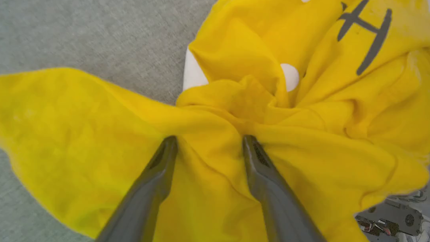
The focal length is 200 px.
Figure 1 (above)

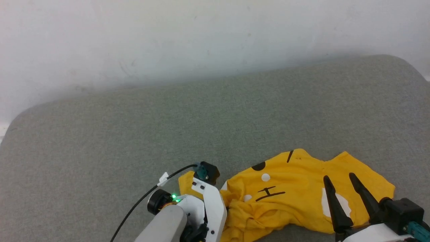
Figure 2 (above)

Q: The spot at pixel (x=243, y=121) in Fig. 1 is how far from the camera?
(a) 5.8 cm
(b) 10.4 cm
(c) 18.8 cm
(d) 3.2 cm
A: b
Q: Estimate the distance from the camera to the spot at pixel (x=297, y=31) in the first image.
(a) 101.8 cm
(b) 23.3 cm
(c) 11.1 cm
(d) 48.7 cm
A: c
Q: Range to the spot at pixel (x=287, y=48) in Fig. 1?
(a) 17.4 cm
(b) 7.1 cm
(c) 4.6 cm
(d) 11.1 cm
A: d
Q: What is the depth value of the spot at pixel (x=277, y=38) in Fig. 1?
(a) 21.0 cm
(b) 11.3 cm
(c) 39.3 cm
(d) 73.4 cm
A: b
